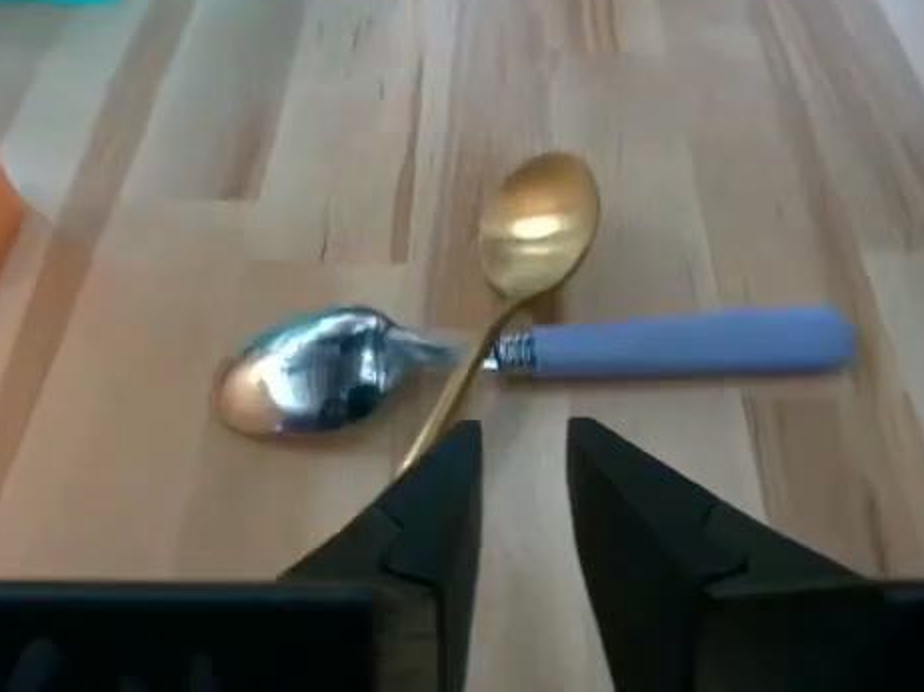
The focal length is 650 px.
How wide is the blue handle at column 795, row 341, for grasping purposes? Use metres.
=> Just about 0.015 m.
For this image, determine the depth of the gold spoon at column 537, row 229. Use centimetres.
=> 17.4 cm, roughly.
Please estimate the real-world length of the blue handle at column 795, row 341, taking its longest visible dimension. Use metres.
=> Around 0.084 m long.
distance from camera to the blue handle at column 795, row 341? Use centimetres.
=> Depth: 16.4 cm.
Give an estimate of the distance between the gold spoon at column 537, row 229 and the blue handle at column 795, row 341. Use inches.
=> Roughly 2.8 in.
